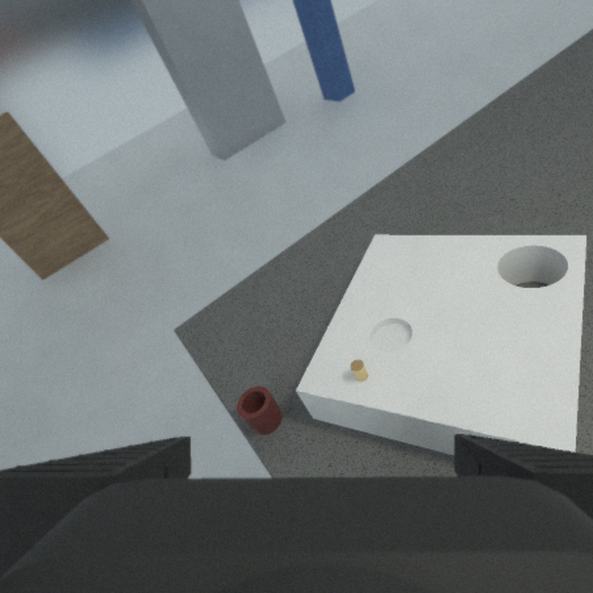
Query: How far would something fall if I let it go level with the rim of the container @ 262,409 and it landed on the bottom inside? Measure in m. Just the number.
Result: 0.023
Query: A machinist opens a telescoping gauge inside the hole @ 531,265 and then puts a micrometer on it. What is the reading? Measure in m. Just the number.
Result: 0.050
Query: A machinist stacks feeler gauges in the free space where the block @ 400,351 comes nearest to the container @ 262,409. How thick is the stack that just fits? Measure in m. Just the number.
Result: 0.027
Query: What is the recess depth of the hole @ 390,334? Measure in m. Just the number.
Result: 0.007
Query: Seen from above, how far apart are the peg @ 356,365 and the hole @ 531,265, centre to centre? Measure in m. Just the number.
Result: 0.161
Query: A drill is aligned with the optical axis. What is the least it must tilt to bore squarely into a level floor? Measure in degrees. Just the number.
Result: 51
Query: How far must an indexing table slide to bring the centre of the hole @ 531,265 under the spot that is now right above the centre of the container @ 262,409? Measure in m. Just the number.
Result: 0.247
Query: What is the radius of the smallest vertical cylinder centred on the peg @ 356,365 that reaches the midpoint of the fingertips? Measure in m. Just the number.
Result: 0.126
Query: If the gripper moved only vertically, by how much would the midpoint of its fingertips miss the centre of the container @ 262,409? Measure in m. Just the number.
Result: 0.168
